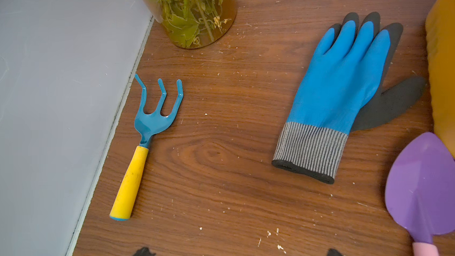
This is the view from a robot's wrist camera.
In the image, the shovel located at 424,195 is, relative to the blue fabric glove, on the right.
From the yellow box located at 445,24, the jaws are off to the left as seen in the photo.
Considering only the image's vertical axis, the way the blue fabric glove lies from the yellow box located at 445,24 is down.
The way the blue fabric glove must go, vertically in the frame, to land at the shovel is down.
